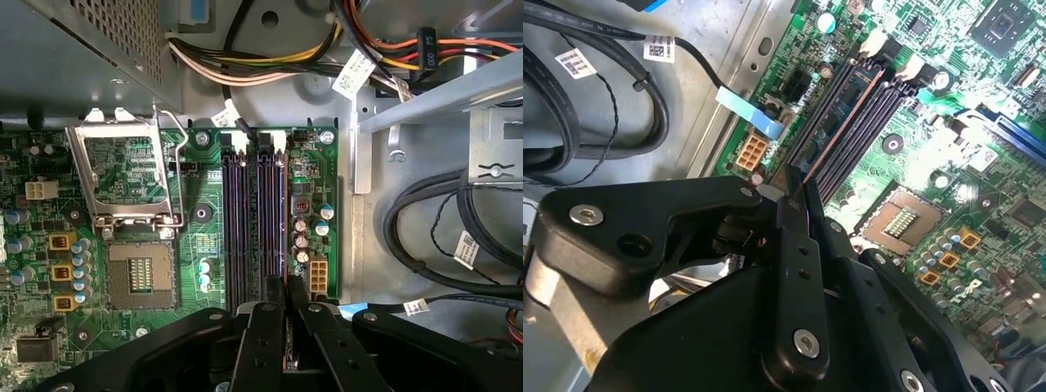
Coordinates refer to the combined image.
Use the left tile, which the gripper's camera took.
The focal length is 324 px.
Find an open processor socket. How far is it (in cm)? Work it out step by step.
Position in the image: (138, 270)
Edges: (106, 276), (172, 276)
Apparent size = 172 − 106 = 66 px
True size ≈ 3.9 cm
Distance from the camera = focal length × true size ÷ apparent size = 324 × 3.9 ÷ 66 = 19.1 cm
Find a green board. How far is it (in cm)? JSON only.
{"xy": [204, 237], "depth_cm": 19.2}
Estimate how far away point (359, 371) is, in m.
0.077
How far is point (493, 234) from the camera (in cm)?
20.5
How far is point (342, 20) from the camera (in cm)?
13.7
